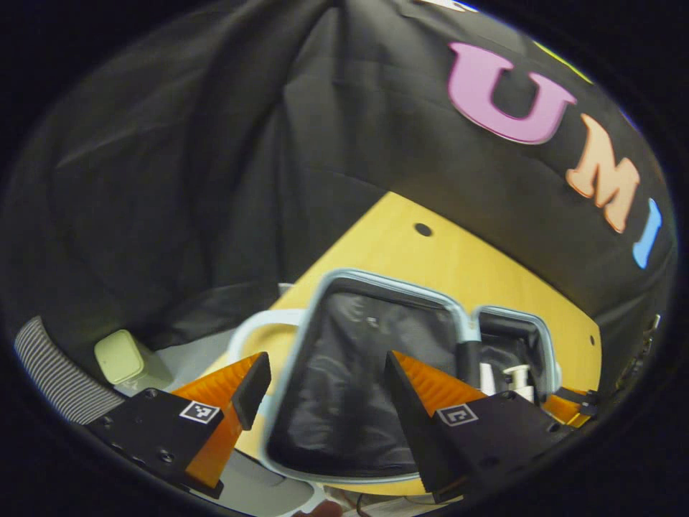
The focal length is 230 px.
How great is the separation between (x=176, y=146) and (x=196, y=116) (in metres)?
0.09

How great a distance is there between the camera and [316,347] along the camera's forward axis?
24.0 centimetres

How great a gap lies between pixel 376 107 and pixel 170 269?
2.563 feet

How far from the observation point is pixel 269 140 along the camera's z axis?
560 mm

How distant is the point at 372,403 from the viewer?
20.3 cm

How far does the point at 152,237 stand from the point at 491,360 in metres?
0.79

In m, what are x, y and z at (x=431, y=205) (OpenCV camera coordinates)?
(0.263, -0.182, 0.639)

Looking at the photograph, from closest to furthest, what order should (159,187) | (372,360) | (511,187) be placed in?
(372,360) → (159,187) → (511,187)

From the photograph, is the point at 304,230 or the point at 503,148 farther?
the point at 304,230

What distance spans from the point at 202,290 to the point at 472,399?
2.776 feet

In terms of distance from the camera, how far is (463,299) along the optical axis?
413 mm

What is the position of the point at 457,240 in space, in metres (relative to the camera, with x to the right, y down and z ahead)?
(0.309, -0.058, 0.573)

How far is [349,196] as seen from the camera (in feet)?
2.43

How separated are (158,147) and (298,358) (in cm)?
52.2

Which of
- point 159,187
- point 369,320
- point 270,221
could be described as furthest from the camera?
point 270,221

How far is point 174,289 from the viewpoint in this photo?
584mm

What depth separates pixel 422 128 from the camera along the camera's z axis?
0.48 meters

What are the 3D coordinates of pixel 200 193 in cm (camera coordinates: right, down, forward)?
(-37.7, -19.8, 49.9)

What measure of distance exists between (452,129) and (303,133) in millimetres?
423

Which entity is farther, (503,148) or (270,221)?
(270,221)

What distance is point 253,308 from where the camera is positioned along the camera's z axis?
98.8cm

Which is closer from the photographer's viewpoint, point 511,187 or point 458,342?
point 458,342

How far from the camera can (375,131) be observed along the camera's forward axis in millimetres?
540
